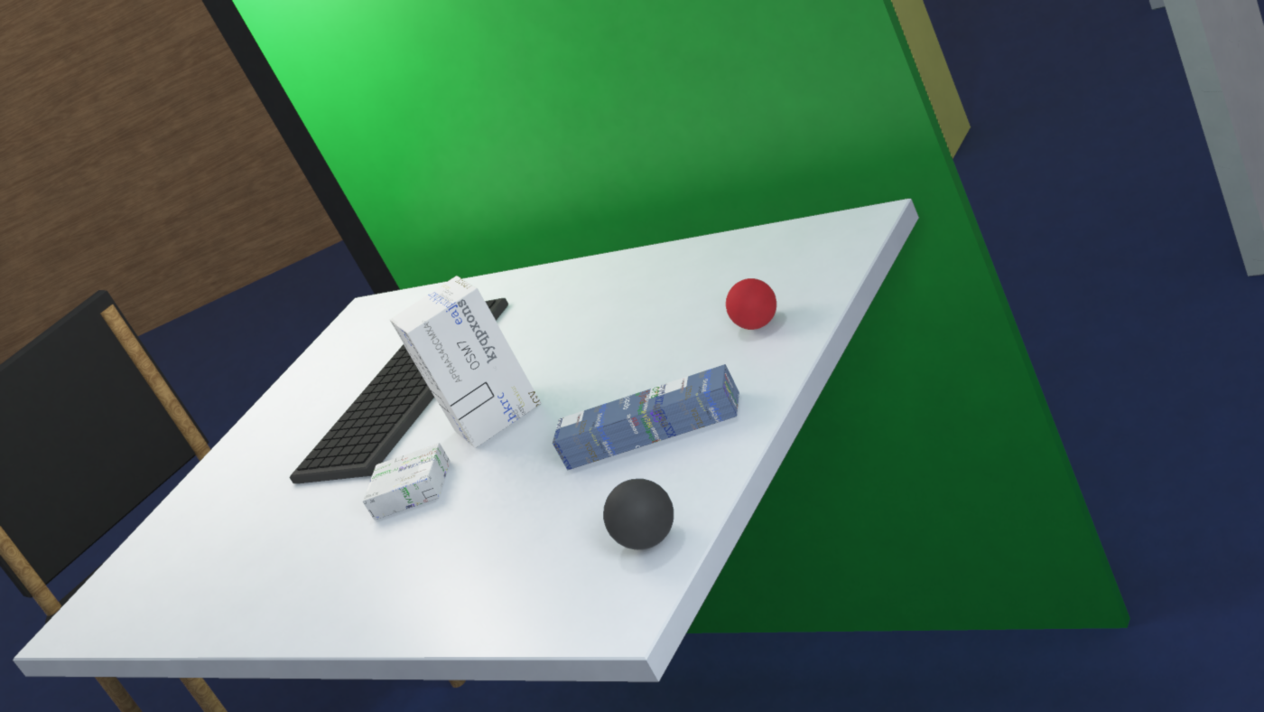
The distance from the camera to the box near x=646, y=417 is 1.69m.
The 3D distance between the ball near x=638, y=514 and the point at x=1190, y=220 comes to 2.03m.
The camera is separated from the ball near x=638, y=514 by 1.51m.
As far as I can tell, the point at x=440, y=388 is 1.84m from the camera.
Of the point at x=404, y=669 and the point at x=1190, y=220, the camera is farther from the point at x=1190, y=220.
The distance between the lens and the point at x=562, y=429 is 1.73m.
The extra depth of the point at x=146, y=339 over the point at x=422, y=403 is 3.34m.
The estimated depth of the point at x=373, y=620 from the camera is 1.65m.
